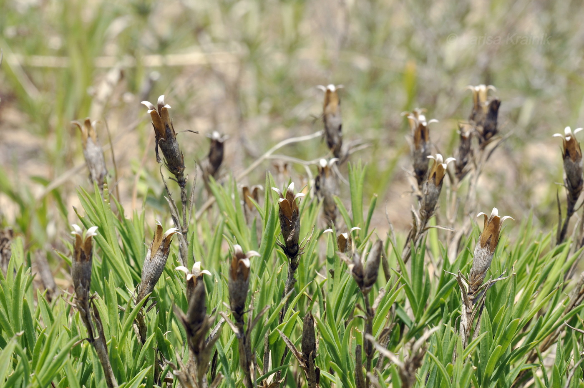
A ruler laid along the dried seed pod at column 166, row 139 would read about 24 millimeters.
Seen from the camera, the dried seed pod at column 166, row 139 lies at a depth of 193 millimeters.
